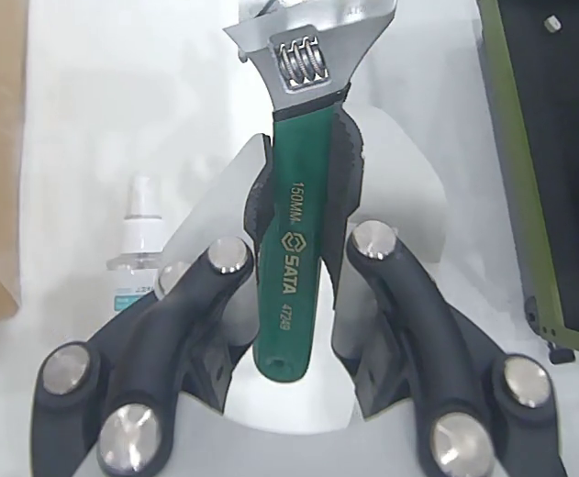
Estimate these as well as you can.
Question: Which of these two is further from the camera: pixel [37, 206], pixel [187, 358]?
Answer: pixel [37, 206]

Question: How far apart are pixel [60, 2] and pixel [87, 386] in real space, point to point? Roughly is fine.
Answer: 31 centimetres

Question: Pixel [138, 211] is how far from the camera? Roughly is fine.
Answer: 27 centimetres

